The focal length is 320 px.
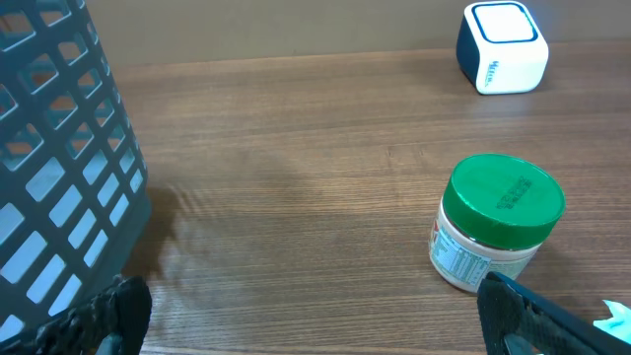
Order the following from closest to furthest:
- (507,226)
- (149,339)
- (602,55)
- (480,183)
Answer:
(507,226), (480,183), (149,339), (602,55)

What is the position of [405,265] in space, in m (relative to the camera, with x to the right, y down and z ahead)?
(0.073, 0.071, 0.260)

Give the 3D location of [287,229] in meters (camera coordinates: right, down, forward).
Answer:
(-0.027, 0.047, 0.296)

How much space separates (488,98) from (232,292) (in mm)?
409

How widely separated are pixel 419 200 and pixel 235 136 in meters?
0.240

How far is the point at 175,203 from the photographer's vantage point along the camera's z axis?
32.9cm

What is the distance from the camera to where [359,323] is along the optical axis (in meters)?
0.228

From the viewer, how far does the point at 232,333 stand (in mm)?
229

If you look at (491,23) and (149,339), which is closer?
(149,339)

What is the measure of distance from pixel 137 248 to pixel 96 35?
7.00 inches

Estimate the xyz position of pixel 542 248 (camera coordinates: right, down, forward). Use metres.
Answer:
(0.188, 0.058, 0.263)

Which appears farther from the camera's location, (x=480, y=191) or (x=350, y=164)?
(x=350, y=164)

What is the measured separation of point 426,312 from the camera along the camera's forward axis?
0.232 metres

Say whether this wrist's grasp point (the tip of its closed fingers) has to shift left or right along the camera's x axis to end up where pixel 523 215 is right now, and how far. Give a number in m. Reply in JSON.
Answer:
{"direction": "right", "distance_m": 0.122}

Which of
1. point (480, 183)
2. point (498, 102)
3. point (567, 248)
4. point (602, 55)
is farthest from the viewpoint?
point (602, 55)

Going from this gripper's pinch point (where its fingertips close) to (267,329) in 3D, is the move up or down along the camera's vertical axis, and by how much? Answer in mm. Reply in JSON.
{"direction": "down", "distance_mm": 76}

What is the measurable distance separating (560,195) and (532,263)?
86mm

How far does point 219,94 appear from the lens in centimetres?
49.8

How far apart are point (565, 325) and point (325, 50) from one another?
0.582 meters

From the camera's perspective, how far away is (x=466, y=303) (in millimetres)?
234

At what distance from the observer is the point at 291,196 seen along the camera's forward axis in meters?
0.325

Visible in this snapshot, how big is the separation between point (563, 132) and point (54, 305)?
502 mm

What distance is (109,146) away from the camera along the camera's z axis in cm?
23.9

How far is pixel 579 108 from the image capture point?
40.6 centimetres

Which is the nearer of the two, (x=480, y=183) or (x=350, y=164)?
(x=480, y=183)

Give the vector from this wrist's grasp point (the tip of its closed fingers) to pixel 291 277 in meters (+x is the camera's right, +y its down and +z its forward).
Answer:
(-0.019, 0.047, 0.164)

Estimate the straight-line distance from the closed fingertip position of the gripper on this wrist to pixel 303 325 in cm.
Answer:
15.4
